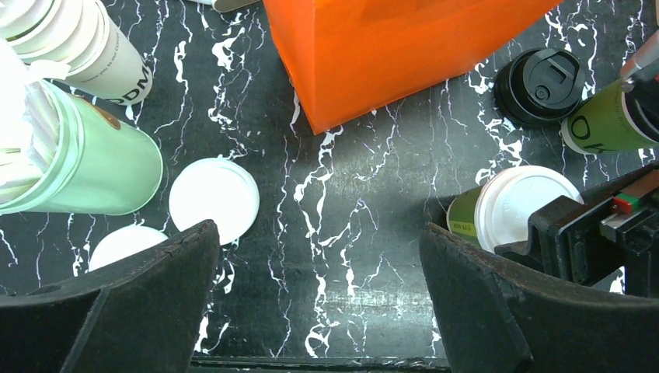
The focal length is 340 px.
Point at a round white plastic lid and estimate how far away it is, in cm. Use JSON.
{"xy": [214, 193], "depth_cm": 36.0}
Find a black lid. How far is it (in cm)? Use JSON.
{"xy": [541, 81], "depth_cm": 36.8}
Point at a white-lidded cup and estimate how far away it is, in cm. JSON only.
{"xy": [56, 27], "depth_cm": 24.7}
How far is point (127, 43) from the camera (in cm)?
33.9
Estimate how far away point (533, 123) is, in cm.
38.8
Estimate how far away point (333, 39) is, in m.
0.184
